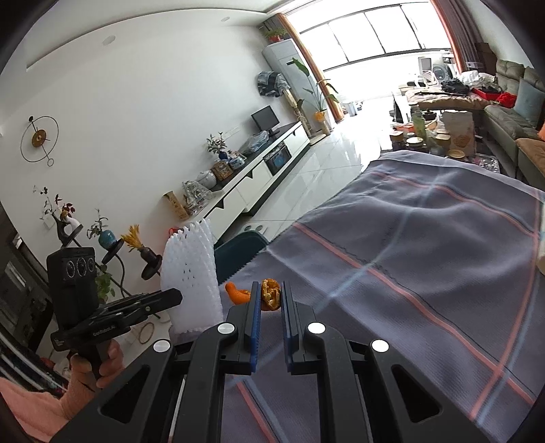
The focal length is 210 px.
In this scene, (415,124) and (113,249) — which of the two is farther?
(113,249)

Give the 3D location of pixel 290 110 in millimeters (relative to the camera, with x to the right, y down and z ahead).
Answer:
(327, -1906, 2797)

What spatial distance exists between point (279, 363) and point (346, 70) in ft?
16.474

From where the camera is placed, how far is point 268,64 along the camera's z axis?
2.552m

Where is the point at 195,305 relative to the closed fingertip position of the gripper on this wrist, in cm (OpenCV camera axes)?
(-7.4, 3.4, 6.3)

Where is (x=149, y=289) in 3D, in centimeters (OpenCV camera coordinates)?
(-103.9, 47.6, 156.1)

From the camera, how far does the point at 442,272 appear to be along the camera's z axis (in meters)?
0.129

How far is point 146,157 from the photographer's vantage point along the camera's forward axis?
1535mm

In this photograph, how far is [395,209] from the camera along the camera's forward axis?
199 millimetres

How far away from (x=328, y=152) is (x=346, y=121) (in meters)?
1.276

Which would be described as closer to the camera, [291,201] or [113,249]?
[113,249]

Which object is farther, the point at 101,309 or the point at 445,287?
the point at 101,309

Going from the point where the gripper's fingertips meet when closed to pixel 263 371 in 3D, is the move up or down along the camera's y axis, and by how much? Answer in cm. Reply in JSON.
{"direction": "down", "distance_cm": 8.3}

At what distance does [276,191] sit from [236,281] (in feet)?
6.565

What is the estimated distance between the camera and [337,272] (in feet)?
0.635

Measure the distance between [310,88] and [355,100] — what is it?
131.8 cm

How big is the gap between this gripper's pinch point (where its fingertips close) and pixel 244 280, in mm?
126

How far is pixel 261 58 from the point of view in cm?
244.5

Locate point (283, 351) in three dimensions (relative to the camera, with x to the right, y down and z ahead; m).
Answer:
(0.012, 0.100, 0.160)

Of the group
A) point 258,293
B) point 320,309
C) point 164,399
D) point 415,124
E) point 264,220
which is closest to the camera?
point 164,399

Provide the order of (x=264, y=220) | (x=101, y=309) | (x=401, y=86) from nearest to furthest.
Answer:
(x=101, y=309) → (x=264, y=220) → (x=401, y=86)

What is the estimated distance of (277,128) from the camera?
2683mm

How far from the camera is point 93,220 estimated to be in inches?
48.77

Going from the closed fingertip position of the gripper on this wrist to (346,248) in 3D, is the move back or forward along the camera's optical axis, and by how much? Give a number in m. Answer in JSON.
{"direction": "forward", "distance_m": 0.081}

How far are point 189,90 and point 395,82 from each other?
381.9 centimetres

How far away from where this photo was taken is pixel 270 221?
70.38 inches

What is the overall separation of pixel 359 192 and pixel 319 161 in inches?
87.07
